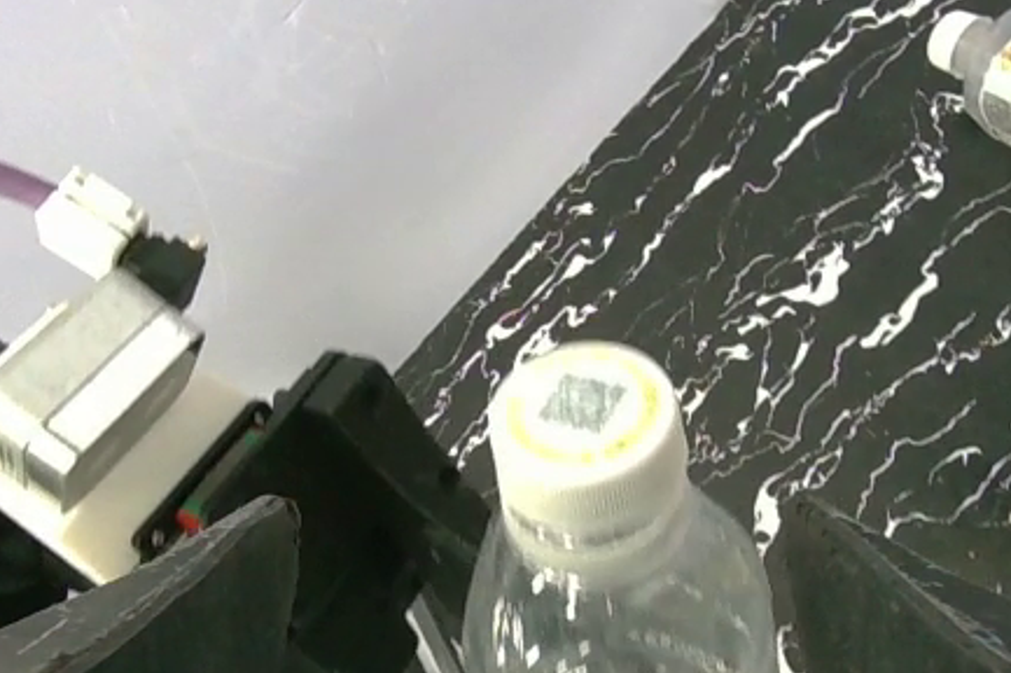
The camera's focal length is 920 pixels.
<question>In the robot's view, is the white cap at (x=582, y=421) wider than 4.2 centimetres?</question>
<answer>Nope</answer>
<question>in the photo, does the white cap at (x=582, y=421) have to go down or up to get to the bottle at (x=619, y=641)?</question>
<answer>down</answer>
